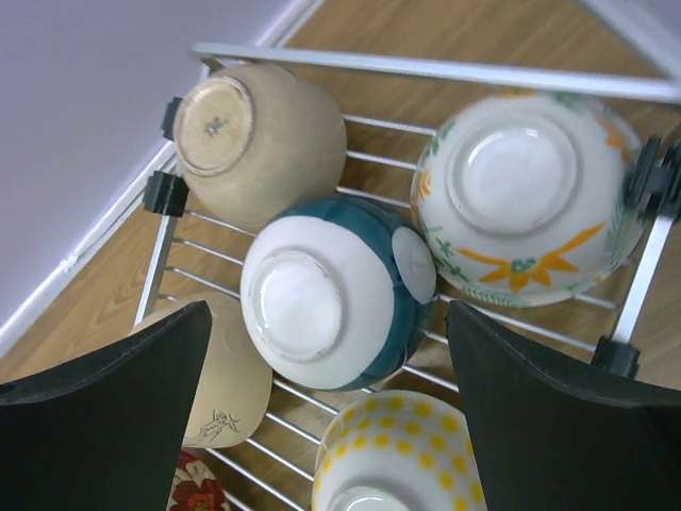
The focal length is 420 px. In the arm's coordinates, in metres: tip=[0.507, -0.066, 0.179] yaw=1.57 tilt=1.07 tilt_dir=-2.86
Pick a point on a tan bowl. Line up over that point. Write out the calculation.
Tan bowl: pixel (261, 141)
Where the gripper would land: (381, 312)
Error right in the image ≈ -0.066 m
Error up in the image ≈ 0.095 m
Image right, in the arm's axes = (cos(yaw), sin(yaw)) = (cos(1.57), sin(1.57)) = (0.001, 1.000)
Image up, in the arm's axes = (-sin(yaw), cos(yaw)) = (-1.000, 0.001)
Move = error right × image right + error up × image up = -0.066 × (0.001, 1.000) + 0.095 × (-1.000, 0.001) = (-0.095, -0.066) m
Goal = tip + move = (0.507, -0.066) + (-0.095, -0.066) = (0.412, -0.132) m
Length of the move = √((-0.095)² + (-0.066)²) = 0.116 m
Lined up before the move (within 0.02 m)? 0.116 ≥ 0.02, so no
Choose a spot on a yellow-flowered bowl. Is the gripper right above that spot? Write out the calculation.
Yellow-flowered bowl: pixel (526, 223)
Where the gripper would land: (381, 312)
Error right in the image ≈ 0.065 m
Error up in the image ≈ 0.037 m
Image right, in the arm's axes = (cos(yaw), sin(yaw)) = (cos(1.57), sin(1.57)) = (0.001, 1.000)
Image up, in the arm's axes = (-sin(yaw), cos(yaw)) = (-1.000, 0.001)
Move = error right × image right + error up × image up = 0.065 × (0.001, 1.000) + 0.037 × (-1.000, 0.001) = (-0.037, 0.065) m
Goal = tip + move = (0.507, -0.066) + (-0.037, 0.065) = (0.470, -0.001) m
Length of the move = √((-0.037)² + 0.065²) = 0.075 m
Lined up (within 0.02 m)? 0.075 ≥ 0.02, so no
